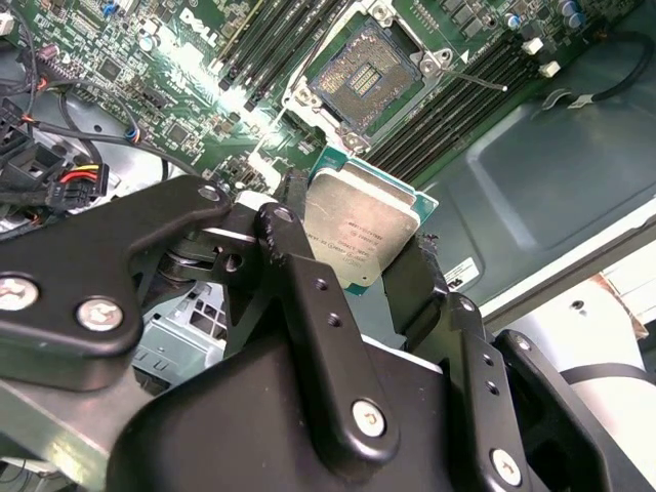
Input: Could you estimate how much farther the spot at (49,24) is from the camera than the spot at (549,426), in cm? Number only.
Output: 16.2
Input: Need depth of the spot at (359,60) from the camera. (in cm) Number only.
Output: 26.5
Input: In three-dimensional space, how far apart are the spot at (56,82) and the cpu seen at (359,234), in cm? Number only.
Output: 25.1
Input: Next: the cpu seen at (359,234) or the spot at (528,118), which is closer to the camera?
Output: cpu seen at (359,234)
